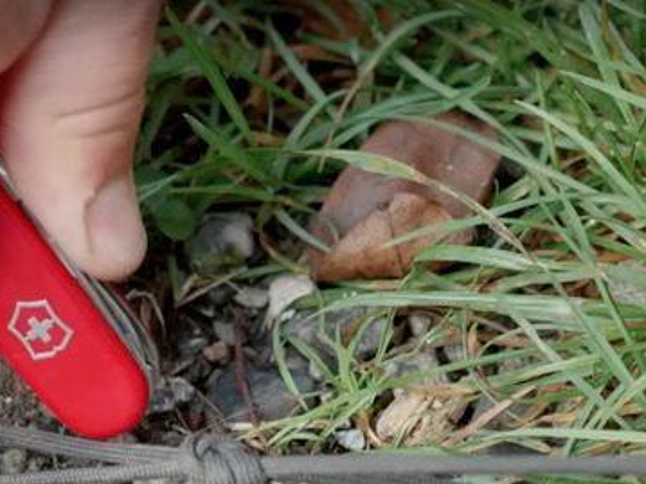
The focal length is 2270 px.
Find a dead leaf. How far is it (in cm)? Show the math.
Location: (402, 198)
Edges: (314, 277), (486, 125)
Size in pixels = √((486 − 314)² + (277 − 125)²) = 230 px
Real size ≈ 6.3 cm
Depth = focal length × real size / size in pixels = 2270 × 6.3 / 230 = 62.2 cm
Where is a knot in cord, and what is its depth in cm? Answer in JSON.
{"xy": [224, 466], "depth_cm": 52.6}
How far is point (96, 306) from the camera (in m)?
0.55
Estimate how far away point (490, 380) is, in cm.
58.3
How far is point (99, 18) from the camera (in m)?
0.51
